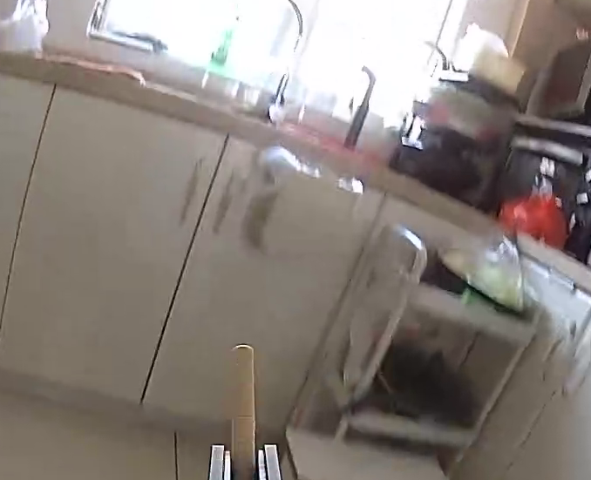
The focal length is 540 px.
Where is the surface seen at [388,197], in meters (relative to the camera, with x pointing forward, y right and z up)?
(1.201, 0.209, 0.099)

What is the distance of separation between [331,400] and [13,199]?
0.834m

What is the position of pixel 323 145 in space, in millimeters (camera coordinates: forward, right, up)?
(1137, 62, 202)

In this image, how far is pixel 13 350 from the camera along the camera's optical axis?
3.665ft

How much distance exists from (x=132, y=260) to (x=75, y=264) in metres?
0.127

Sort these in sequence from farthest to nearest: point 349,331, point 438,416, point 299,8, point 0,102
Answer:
point 299,8, point 349,331, point 438,416, point 0,102

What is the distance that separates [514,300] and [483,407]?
28.1 centimetres

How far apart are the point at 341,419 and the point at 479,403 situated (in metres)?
0.364

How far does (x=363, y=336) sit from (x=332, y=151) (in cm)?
41.1

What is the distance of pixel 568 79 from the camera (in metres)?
1.443

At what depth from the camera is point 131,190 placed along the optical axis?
1.083 metres

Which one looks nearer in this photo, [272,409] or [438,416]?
[438,416]

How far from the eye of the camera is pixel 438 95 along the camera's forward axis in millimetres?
1463

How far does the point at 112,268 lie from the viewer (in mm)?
1117

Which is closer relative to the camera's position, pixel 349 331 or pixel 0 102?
pixel 0 102

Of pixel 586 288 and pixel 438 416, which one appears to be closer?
pixel 586 288

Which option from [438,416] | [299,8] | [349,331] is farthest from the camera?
[299,8]

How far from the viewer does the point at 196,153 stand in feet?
3.587

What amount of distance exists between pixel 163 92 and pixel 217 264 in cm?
38.8

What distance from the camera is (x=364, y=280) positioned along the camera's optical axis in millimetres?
1210

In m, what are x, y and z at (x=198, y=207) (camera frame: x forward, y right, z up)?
(1.123, -0.203, 0.070)

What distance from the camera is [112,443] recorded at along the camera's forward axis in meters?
1.148

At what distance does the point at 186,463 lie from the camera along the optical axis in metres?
1.197
